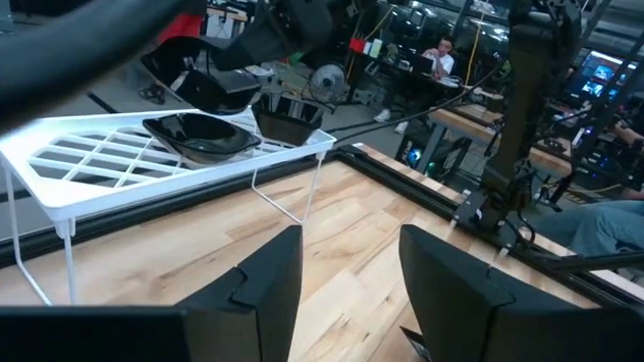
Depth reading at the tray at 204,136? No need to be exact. 36cm.
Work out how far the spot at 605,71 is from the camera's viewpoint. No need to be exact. 280cm.
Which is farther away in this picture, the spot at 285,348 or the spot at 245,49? The spot at 245,49.
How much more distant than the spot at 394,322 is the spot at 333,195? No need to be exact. 26cm.
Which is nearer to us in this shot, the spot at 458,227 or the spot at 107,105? The spot at 458,227.
